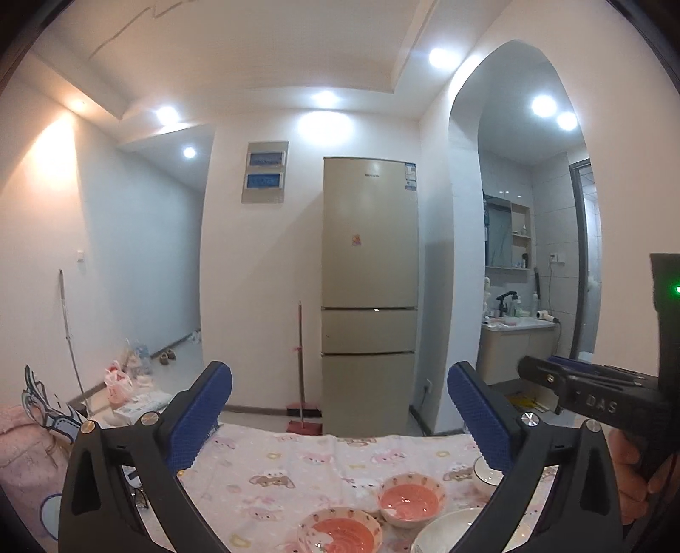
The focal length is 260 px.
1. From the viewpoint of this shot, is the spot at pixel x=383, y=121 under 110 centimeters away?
no
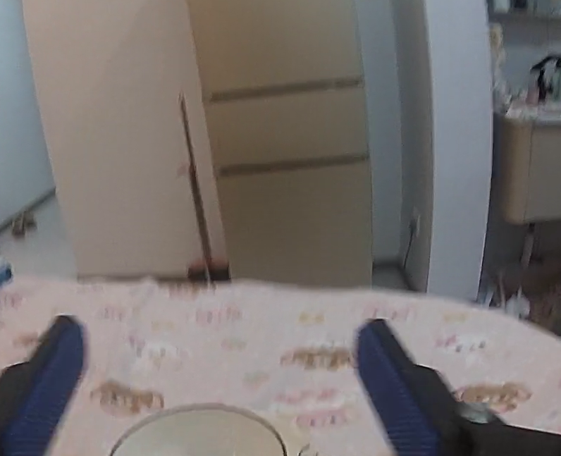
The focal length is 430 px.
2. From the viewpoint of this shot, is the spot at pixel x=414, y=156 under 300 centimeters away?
yes
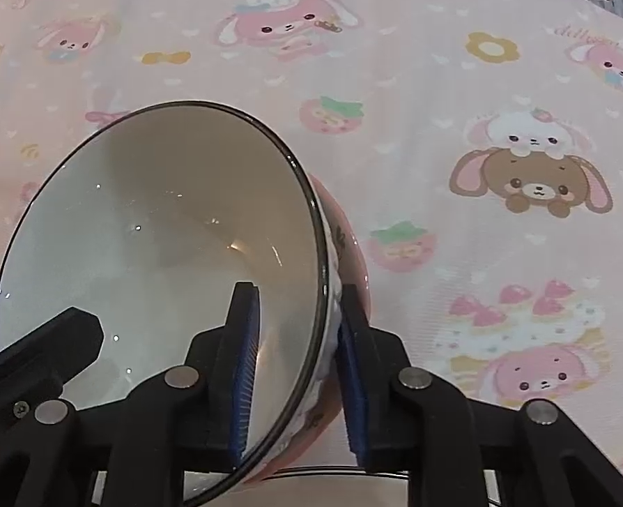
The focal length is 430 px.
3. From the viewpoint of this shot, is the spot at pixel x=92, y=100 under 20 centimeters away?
no
